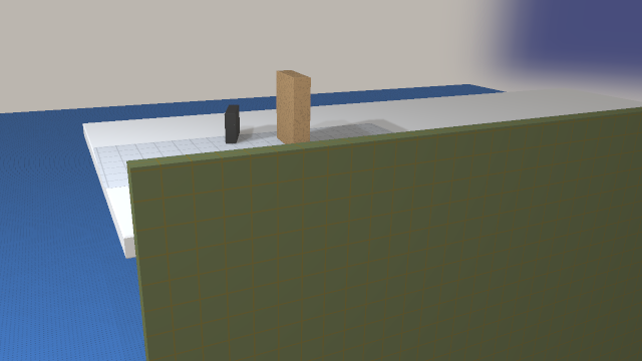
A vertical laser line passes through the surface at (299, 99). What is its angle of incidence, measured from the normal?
90°.

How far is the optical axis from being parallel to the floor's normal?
71°.

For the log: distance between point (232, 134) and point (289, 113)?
12 cm.

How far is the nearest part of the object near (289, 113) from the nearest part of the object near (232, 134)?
8 cm.

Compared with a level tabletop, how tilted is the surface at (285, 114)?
90°.

